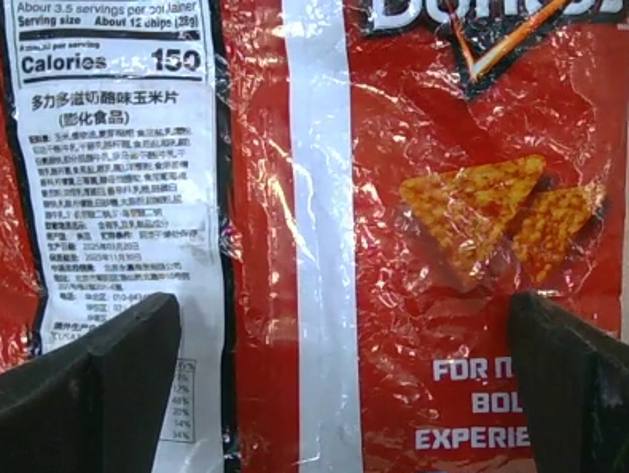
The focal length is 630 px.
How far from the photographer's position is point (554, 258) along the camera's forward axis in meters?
0.146

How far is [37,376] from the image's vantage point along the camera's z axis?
0.096 m

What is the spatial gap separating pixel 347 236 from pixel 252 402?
4.6 centimetres

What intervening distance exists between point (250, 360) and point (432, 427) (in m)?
0.046

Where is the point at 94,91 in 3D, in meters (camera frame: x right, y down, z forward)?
(-0.055, -0.037, 0.160)

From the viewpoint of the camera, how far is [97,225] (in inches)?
6.40

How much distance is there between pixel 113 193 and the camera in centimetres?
16.1

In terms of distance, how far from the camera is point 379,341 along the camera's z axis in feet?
0.489

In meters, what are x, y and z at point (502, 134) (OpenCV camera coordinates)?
(0.044, -0.024, 0.145)

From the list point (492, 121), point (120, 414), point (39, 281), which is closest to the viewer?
point (120, 414)

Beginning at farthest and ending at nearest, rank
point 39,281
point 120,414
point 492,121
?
point 39,281 > point 492,121 > point 120,414

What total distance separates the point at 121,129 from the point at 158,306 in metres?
0.049

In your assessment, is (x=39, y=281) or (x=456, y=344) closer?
(x=456, y=344)

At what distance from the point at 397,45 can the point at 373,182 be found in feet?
0.108

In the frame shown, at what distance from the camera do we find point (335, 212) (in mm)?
151

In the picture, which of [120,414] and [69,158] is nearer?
[120,414]

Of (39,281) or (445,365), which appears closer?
(445,365)

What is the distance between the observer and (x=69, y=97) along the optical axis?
16.1 centimetres

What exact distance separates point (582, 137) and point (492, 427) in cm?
7.2

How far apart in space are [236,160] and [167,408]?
0.064m

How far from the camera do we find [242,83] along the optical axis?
155 mm

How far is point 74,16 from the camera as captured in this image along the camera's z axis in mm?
161

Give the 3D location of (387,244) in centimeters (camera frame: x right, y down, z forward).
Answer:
(1.8, 0.2, 14.9)
